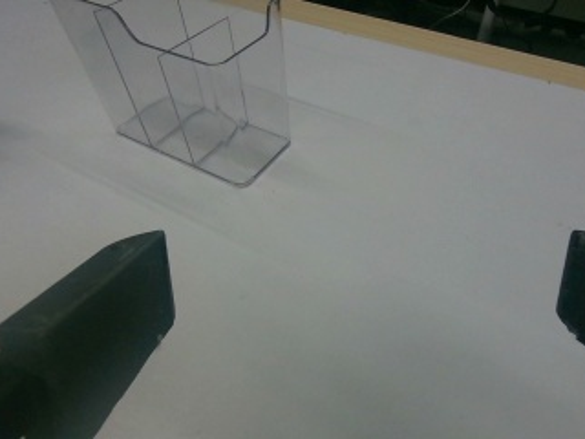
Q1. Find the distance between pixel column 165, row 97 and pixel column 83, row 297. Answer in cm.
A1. ~19.9 centimetres

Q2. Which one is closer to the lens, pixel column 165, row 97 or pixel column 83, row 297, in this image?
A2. Pixel column 83, row 297 sits closer.

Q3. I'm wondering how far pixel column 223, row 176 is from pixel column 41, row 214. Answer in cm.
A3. Best guess: 11.4 centimetres.

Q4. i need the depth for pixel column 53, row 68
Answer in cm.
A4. I'd estimate 38.4 centimetres.

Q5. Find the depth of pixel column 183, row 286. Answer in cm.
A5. Somewhere near 21.8 centimetres.

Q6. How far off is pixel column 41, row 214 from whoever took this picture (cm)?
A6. Close to 25.9 centimetres.

